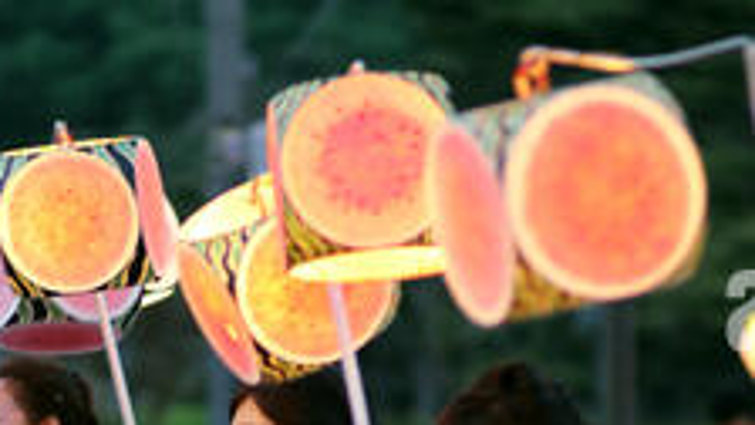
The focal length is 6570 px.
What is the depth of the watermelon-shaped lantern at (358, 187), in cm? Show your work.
Edge pixels: (358, 68), (358, 255)
True span ≈ 26.1 cm
Span in pixels = 255 − 68 = 187 px
Distance = focal length × true span / span in pixels = 6570 × 26.1 / 187 = 917.0 cm
